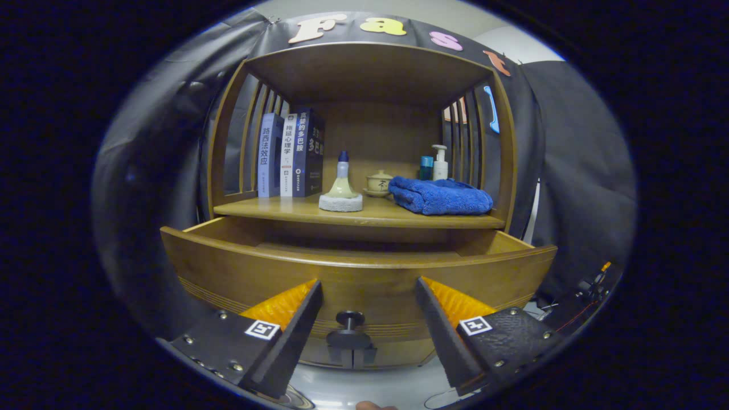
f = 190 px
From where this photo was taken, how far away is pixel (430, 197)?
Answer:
Roughly 278 mm from the viewpoint.
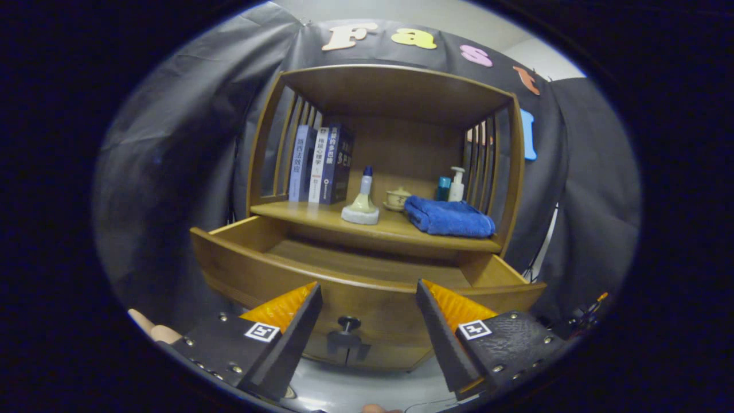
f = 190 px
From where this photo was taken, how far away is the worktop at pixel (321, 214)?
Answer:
Roughly 380 mm from the viewpoint.
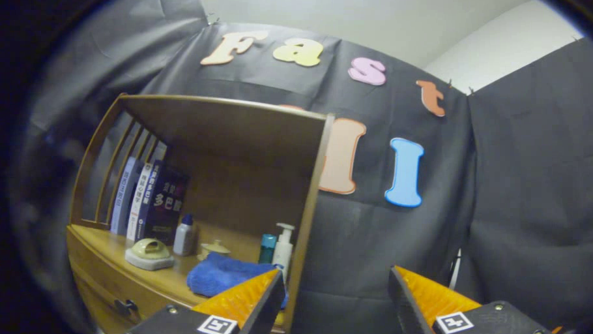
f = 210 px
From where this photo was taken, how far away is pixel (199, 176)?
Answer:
Roughly 642 mm from the viewpoint.
